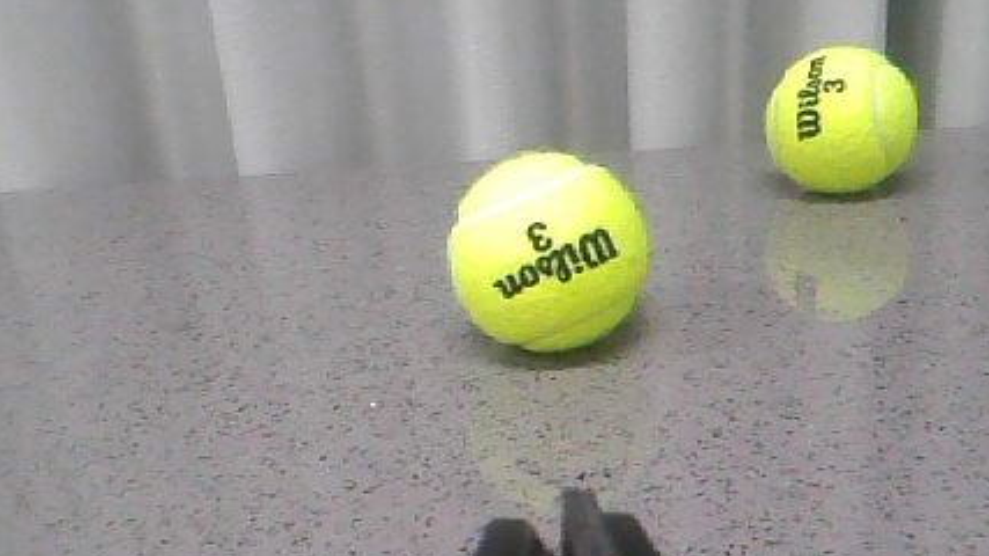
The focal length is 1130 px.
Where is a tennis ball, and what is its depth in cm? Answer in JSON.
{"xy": [545, 246], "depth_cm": 35.6}
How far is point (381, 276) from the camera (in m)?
0.475
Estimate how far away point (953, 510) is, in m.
0.281
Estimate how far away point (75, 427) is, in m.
0.366
